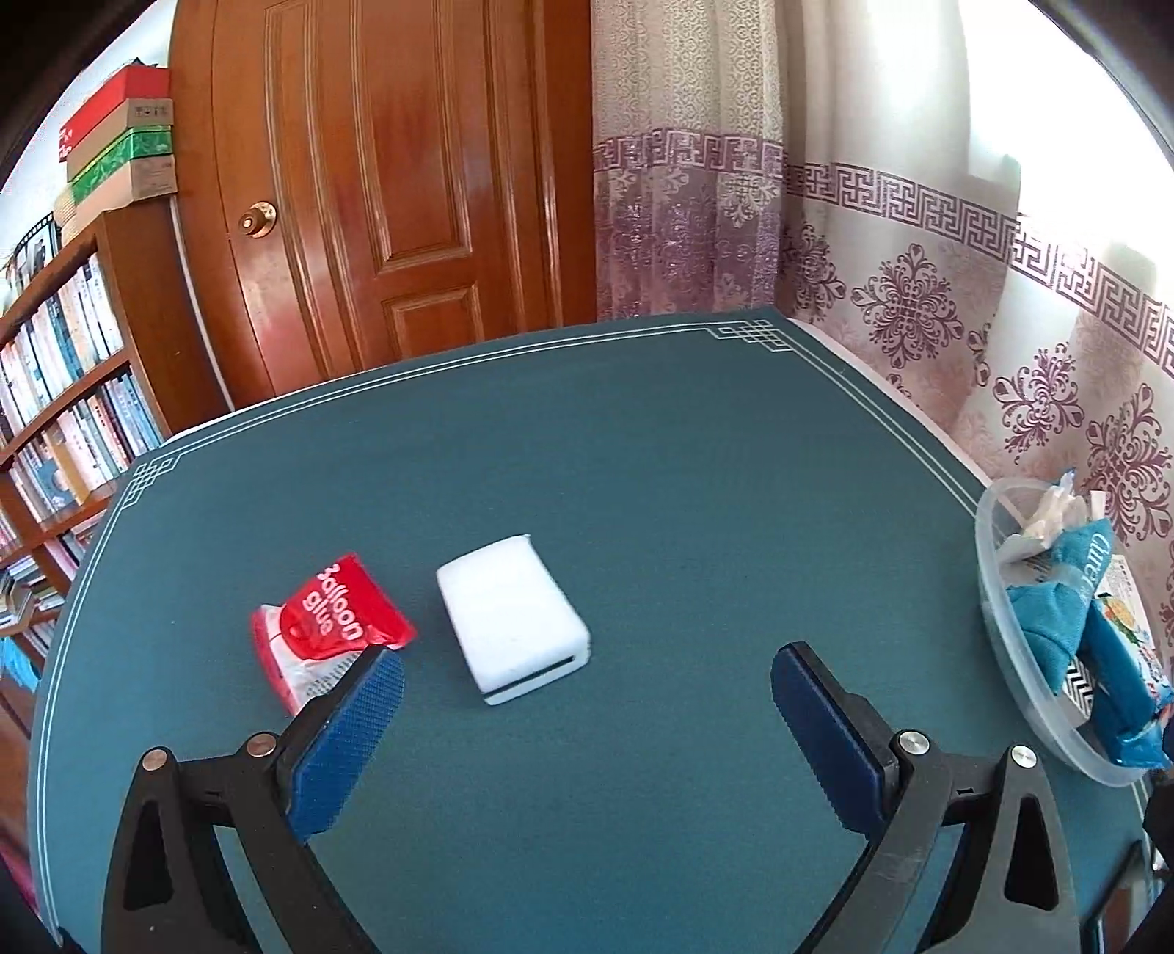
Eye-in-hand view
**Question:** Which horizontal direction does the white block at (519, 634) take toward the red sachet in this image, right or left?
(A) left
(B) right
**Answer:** (A)

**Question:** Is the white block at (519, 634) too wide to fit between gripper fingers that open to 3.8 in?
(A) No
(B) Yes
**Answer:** (A)

